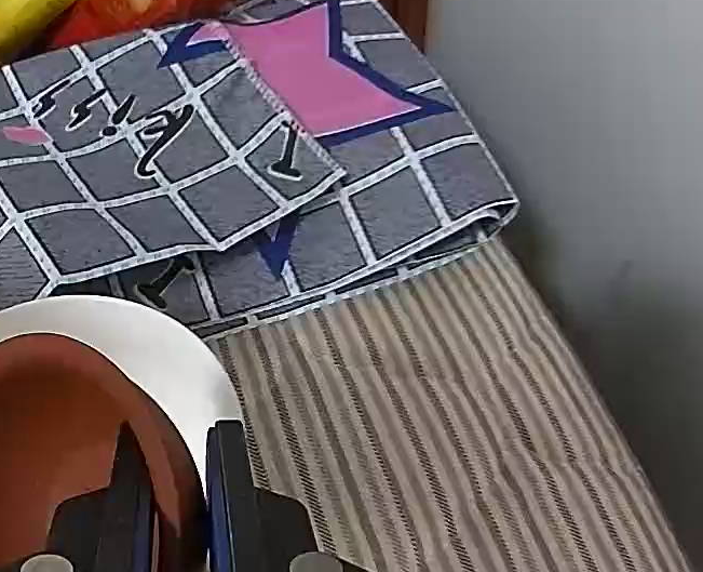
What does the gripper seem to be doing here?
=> It seems to be gripping or reaching for the rim of a reddish-brown round dish.
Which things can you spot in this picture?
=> Brown dish, white round dish, folded patterned cloth, striped cloth, black gripper, red and yellow items
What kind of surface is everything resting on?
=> A beige and brown striped cloth
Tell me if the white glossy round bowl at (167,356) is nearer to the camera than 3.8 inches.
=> no
